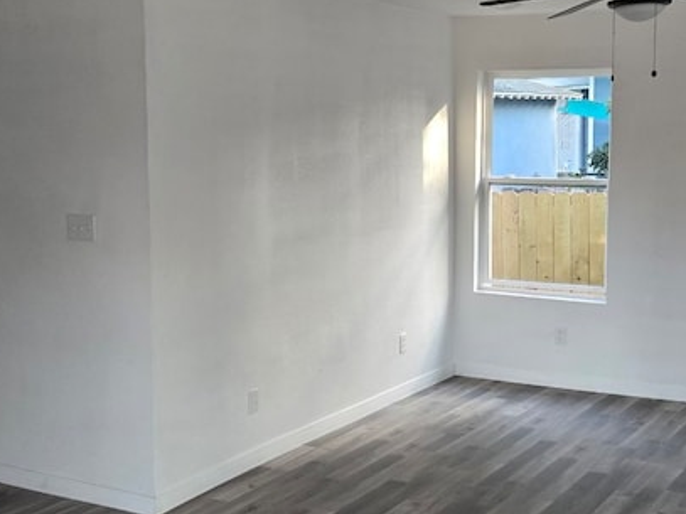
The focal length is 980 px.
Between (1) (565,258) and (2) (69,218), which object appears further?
(1) (565,258)

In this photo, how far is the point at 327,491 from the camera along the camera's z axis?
4618mm

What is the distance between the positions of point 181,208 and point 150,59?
0.67m

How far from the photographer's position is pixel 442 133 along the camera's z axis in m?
6.52

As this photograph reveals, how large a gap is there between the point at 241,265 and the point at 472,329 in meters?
2.55

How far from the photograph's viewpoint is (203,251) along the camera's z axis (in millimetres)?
4472

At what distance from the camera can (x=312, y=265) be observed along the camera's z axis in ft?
17.2

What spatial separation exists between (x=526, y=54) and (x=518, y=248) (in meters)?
1.32

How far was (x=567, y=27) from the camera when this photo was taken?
6235mm

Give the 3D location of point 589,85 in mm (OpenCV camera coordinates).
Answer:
(1606, -1123, 6364)

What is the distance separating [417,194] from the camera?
626 centimetres

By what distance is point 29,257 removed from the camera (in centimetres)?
449

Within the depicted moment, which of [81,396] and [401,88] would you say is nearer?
[81,396]

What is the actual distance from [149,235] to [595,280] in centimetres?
344

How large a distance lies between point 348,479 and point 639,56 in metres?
3.22

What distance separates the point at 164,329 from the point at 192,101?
40.1 inches

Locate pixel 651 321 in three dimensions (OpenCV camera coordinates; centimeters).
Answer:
(195, 40, 621)

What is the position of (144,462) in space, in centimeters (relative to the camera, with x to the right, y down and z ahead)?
(-87, 90, 428)

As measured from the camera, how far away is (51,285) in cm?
444

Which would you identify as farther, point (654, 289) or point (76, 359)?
point (654, 289)

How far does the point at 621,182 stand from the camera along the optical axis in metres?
6.21
